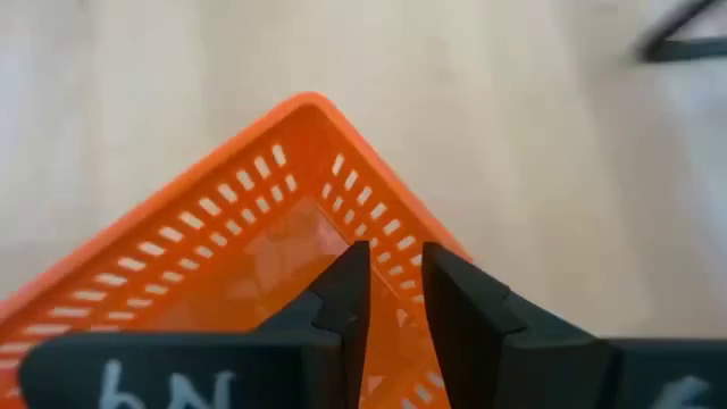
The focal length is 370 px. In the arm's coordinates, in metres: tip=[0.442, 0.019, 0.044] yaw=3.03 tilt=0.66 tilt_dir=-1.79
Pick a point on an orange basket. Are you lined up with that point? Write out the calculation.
Orange basket: pixel (220, 248)
Where the gripper would land if it went straight down: (376, 284)
Error right in the image ≈ -0.066 m
Error up in the image ≈ 0.013 m
Image right, in the arm's axes = (cos(yaw), sin(yaw)) = (cos(3.03), sin(3.03)) = (-0.994, 0.111)
Image up, in the arm's axes = (-sin(yaw), cos(yaw)) = (-0.111, -0.994)
Move = error right × image right + error up × image up = -0.066 × (-0.994, 0.111) + 0.013 × (-0.111, -0.994) = (0.064, -0.020) m
Target = tip + move = (0.442, 0.019) + (0.064, -0.020) = (0.506, -0.001) m
Length of the move = √(0.064² + (-0.020)²) = 0.067 m
Lined up (within 0.02 m)? 0.067 ≥ 0.02, so no
